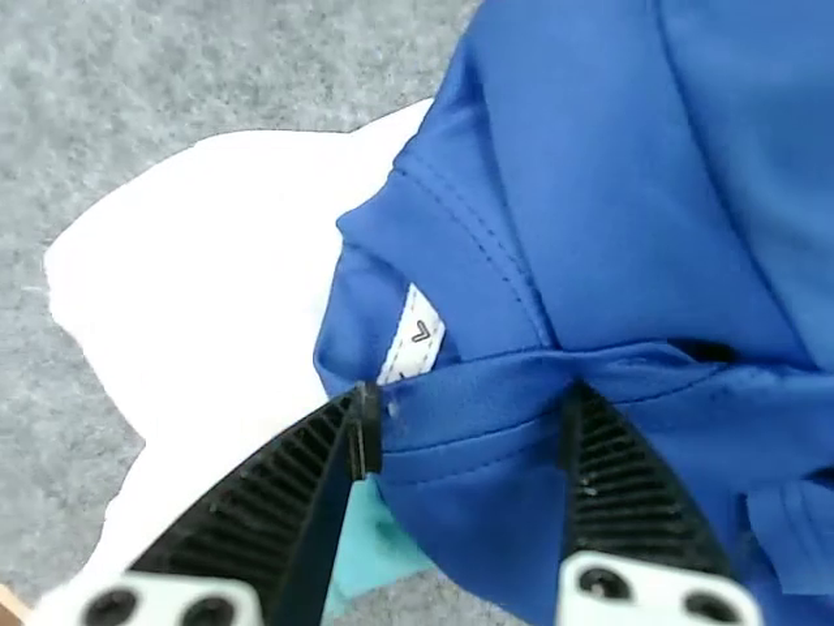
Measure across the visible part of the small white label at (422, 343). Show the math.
Physical size ≈ 1.1 cm
Endpoints: (396, 334), (439, 349)
Size in pixels = √((439 - 396)² + (349 - 334)²) = 46 px
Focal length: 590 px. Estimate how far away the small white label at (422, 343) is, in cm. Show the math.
Distance = focal length × physical size / size in pixels = 590 × 1.1 / 46 = 14.1 cm
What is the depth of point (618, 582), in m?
0.074
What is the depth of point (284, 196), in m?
0.152
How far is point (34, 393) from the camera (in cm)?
18.7
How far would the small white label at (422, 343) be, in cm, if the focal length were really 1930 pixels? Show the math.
Distance = focal length × physical size / size in pixels = 1930 × 1.1 / 46 = 46.2 cm
